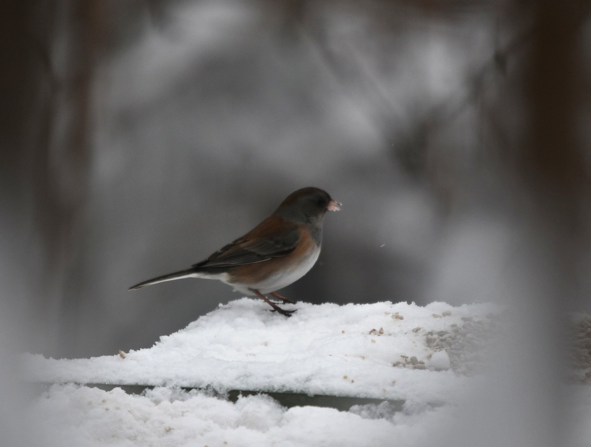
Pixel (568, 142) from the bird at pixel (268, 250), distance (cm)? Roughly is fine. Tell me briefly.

As the crow flies, pixel (568, 142) to the bird at pixel (268, 250) is 31 centimeters.

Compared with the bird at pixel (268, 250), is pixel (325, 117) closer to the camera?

No.

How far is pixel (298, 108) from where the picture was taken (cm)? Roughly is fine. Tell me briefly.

Measured from the camera, pixel (298, 108) is 66 centimeters away.

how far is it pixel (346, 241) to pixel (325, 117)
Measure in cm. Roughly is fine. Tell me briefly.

As the crow flies, pixel (346, 241) to pixel (325, 117) is 10 centimeters.

